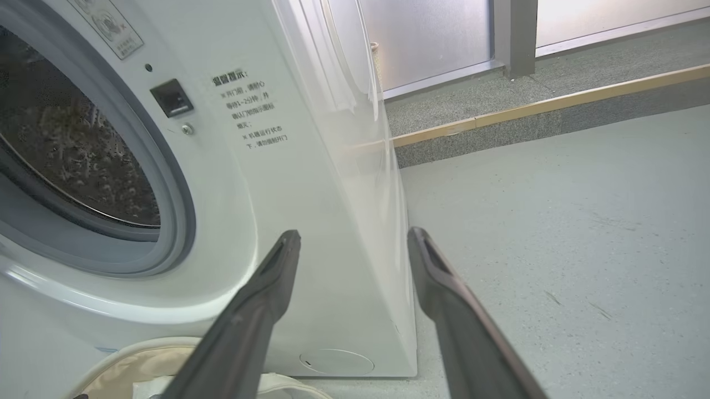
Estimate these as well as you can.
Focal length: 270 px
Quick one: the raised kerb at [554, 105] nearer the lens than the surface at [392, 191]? no
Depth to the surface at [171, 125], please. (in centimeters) roughly 20.0 centimeters
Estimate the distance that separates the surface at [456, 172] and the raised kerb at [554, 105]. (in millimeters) roughly 334 millimeters
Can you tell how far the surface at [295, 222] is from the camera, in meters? roughly 0.223 meters
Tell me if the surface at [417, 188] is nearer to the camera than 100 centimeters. yes
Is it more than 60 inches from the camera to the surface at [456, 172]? no
